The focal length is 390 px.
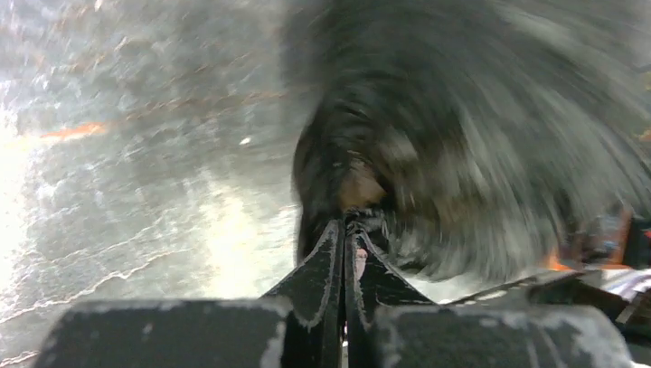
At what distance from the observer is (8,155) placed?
0.202 m

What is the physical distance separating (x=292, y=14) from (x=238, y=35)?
1.66 inches

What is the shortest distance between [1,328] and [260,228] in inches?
5.71

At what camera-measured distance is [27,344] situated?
0.715 ft

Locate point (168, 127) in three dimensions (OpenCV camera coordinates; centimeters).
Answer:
(-9.3, -3.4, 23.7)

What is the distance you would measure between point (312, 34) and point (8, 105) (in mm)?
177

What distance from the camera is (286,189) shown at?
28.3 cm

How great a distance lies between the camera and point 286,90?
272 mm

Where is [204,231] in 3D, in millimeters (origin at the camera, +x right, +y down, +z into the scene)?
(-78, 30, 258)

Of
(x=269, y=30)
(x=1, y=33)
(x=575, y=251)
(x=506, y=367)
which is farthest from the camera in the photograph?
(x=575, y=251)

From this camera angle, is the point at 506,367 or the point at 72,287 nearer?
the point at 506,367

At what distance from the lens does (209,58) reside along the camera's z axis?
0.243m

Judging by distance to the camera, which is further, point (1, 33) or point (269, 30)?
point (269, 30)

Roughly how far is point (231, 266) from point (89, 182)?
0.328 feet

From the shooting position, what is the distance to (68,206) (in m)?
0.218

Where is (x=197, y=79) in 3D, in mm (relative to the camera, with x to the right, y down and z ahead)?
(-77, -64, 241)

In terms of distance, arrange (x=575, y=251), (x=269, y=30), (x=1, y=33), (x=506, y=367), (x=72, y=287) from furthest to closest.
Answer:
(x=575, y=251) > (x=269, y=30) > (x=72, y=287) > (x=1, y=33) > (x=506, y=367)

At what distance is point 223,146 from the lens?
255 millimetres

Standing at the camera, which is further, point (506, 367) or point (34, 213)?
point (34, 213)

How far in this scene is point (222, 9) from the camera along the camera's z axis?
24.2 centimetres

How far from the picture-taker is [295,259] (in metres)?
0.295

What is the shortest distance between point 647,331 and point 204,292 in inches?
18.42

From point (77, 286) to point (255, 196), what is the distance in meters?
0.112
